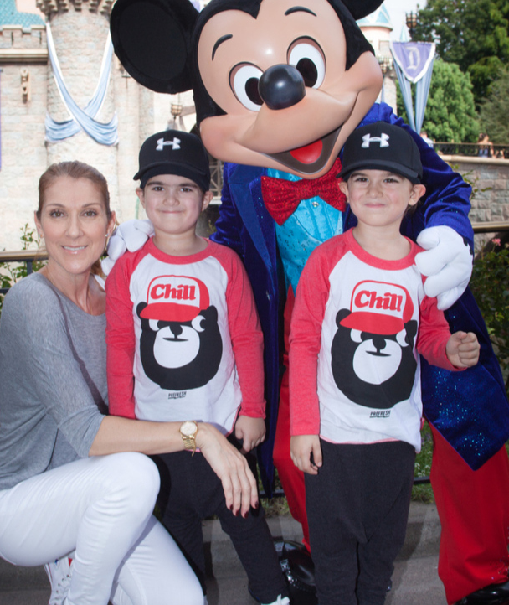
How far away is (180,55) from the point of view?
1843mm

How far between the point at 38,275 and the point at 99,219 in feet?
0.73

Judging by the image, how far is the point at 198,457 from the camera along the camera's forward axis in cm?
173

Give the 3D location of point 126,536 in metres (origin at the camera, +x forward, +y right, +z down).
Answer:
(1.57, -0.31, 0.56)

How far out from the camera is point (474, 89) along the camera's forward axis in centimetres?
2902

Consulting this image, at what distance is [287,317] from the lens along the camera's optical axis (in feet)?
6.35

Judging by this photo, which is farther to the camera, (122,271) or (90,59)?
(90,59)

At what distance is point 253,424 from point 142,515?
370 millimetres

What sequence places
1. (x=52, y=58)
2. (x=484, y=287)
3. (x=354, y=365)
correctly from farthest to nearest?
1. (x=52, y=58)
2. (x=484, y=287)
3. (x=354, y=365)

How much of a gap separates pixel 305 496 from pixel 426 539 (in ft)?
2.76

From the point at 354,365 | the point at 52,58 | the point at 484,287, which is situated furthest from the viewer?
the point at 52,58

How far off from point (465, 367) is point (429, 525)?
96 cm

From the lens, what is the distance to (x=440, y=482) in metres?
1.84

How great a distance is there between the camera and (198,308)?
5.51ft

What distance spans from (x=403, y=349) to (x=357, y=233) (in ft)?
1.02

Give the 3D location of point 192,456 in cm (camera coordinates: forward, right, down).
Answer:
(172, -17, 41)

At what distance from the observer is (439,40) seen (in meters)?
30.1

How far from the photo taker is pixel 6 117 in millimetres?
17052

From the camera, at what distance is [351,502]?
5.37 ft

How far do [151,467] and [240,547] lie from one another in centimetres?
39

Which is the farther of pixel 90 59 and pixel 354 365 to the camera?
pixel 90 59

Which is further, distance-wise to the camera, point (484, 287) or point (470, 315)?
point (484, 287)

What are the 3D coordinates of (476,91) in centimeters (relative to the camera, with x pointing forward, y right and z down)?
(2903, 1015, -963)
